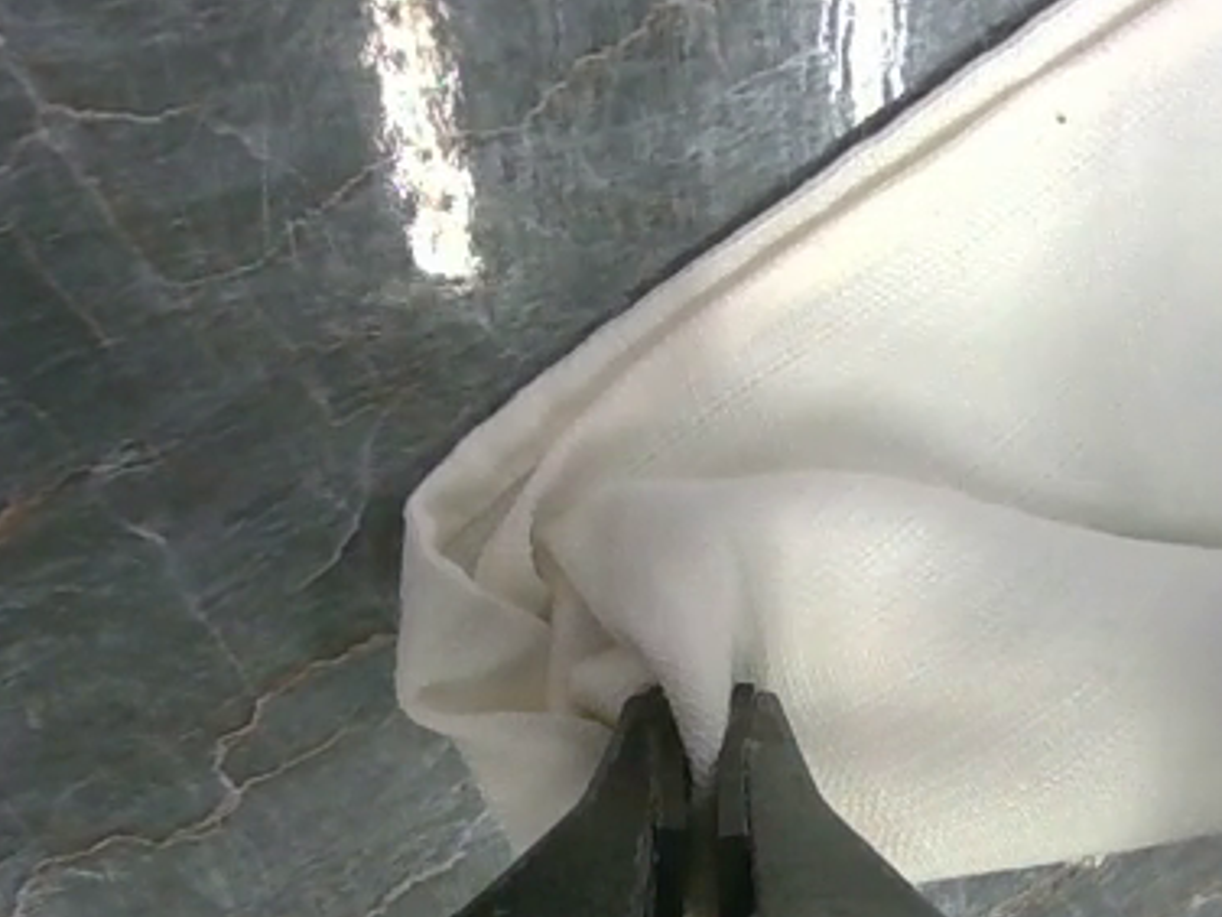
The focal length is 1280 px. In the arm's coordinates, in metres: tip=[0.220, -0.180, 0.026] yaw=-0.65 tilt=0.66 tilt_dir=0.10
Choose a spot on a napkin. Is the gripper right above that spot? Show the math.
Napkin: pixel (1096, 492)
Going straight down, the gripper lands at: (634, 647)
Error right in the picture: about 0.077 m
Error up in the picture: about 0.007 m
Picture right, in the arm's axes = (cos(yaw), sin(yaw)) = (cos(-0.65), sin(-0.65)) = (0.796, -0.605)
Picture up, in the arm's axes = (-sin(yaw), cos(yaw)) = (0.605, 0.796)
Move = error right * picture right + error up * picture up = 0.077 * (0.796, -0.605) + 0.007 * (0.605, 0.796) = (0.066, -0.041) m
Target = tip + move = (0.220, -0.180) + (0.066, -0.041) = (0.286, -0.221) m
Length of the move = sqrt(0.066^2 + (-0.041)^2) = 0.078 m
Lined up (within 0.02 m)? 0.078 >= 0.02, so no
